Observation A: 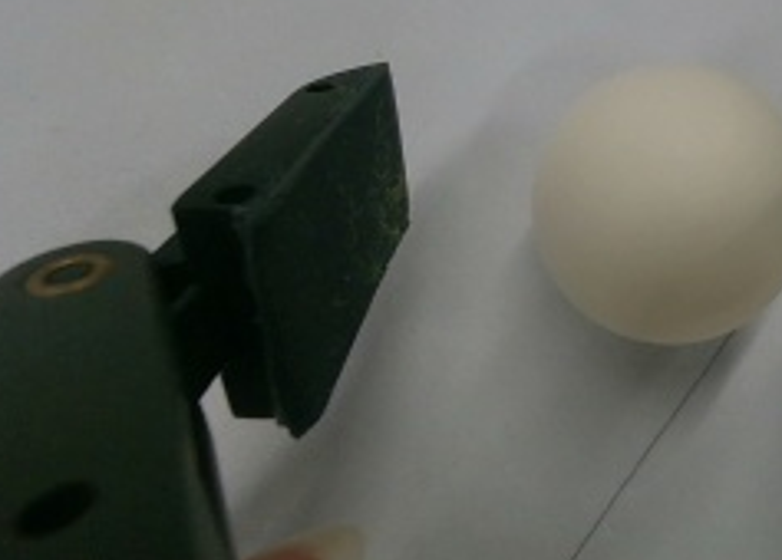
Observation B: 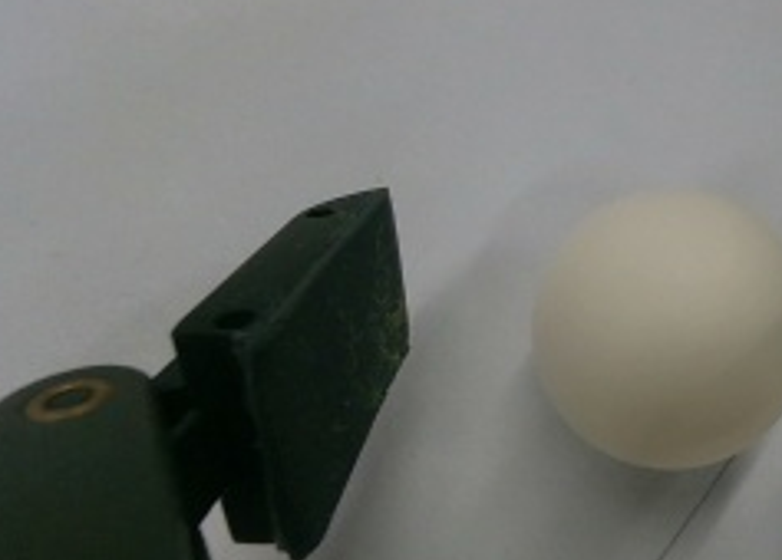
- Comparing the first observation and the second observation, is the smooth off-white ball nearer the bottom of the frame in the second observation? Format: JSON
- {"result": "yes"}
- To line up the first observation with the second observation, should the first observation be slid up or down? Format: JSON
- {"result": "down"}
